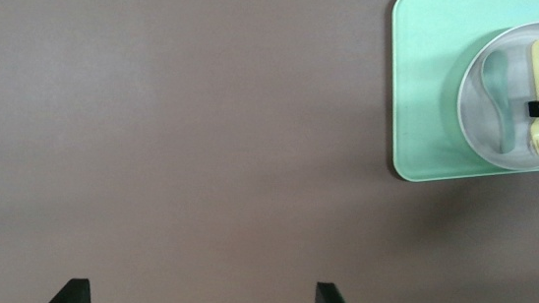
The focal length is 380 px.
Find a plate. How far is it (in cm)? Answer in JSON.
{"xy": [480, 106], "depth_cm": 52.4}
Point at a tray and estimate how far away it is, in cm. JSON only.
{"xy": [431, 67], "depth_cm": 52.4}
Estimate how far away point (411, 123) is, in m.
0.537
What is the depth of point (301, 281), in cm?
58.5
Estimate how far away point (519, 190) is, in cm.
55.9
